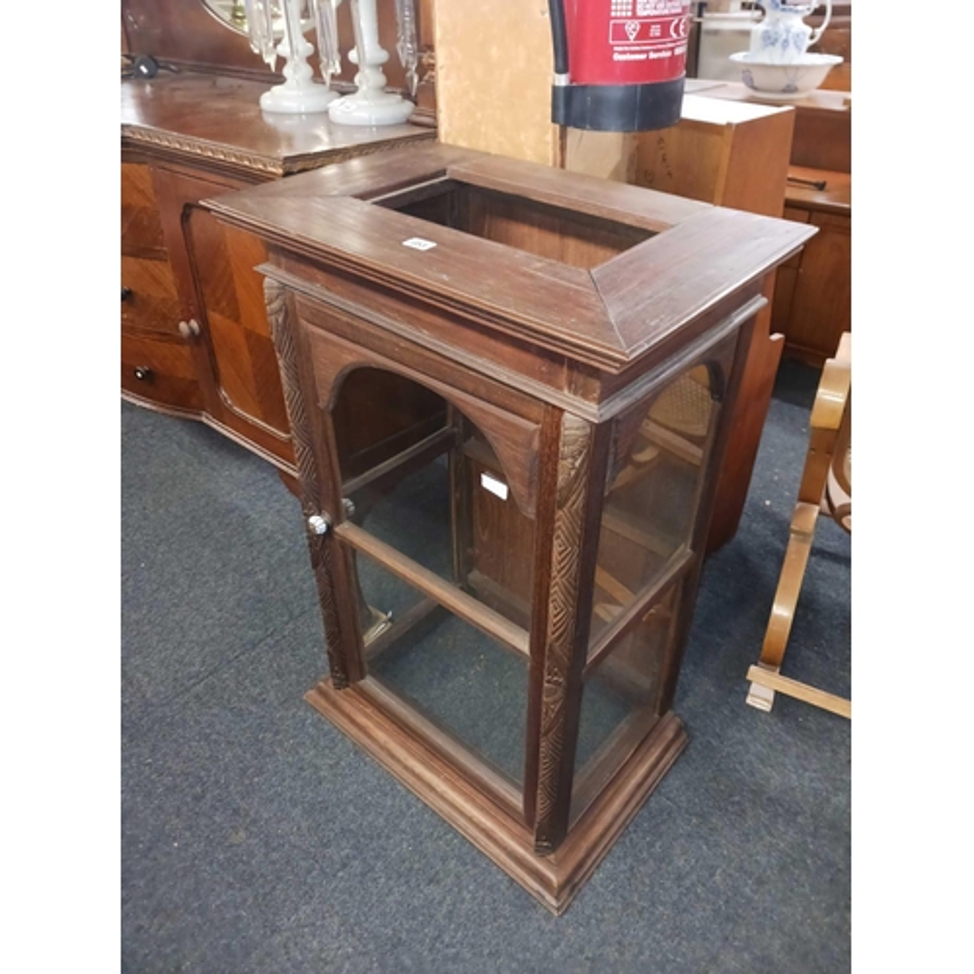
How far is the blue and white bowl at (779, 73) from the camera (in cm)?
203.7
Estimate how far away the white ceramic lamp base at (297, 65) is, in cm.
149.6
